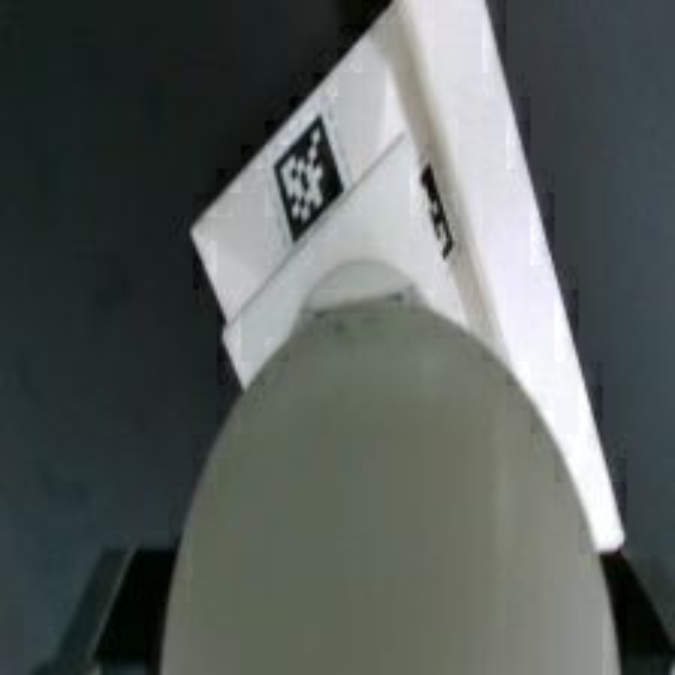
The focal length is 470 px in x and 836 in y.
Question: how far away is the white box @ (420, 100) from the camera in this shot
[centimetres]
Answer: 16.7 cm

